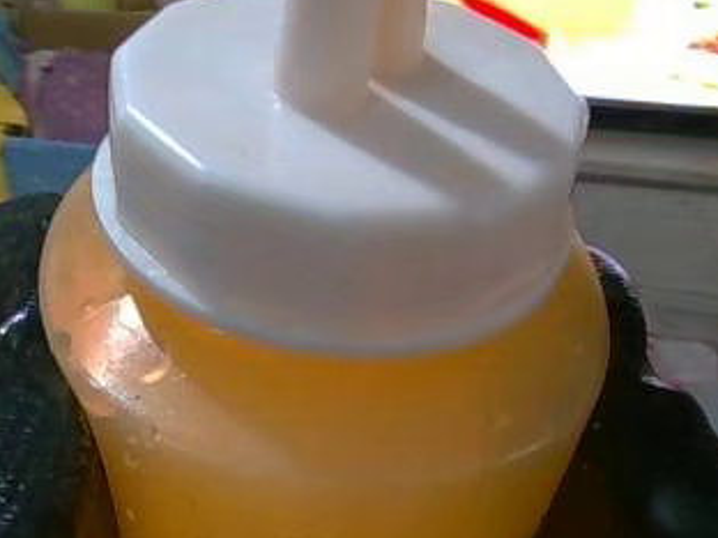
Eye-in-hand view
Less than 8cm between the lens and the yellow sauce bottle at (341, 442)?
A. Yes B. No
A.

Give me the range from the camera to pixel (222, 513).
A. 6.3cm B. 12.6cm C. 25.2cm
A.

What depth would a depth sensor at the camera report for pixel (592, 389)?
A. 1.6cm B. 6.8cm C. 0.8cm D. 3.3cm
B.

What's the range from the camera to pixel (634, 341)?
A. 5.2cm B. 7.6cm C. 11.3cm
B.

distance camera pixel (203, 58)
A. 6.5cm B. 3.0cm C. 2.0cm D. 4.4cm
A.

